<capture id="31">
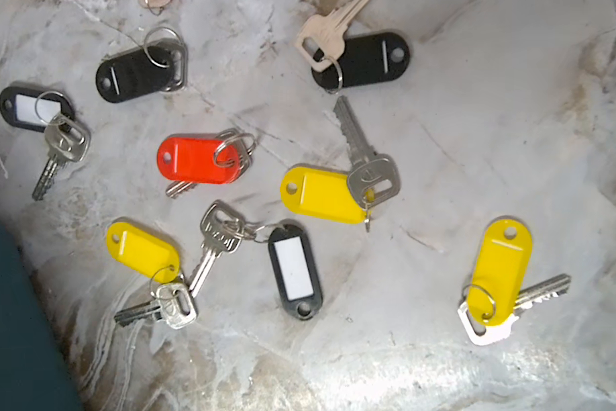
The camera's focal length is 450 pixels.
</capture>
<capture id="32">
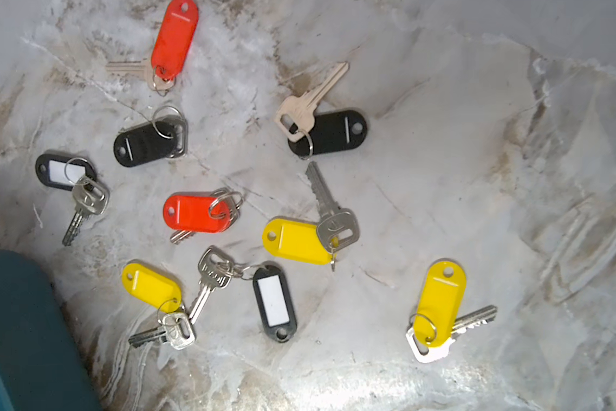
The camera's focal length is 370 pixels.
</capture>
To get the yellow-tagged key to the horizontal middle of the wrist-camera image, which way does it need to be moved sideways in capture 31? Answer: right
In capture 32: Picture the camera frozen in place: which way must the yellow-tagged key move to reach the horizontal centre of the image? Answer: right
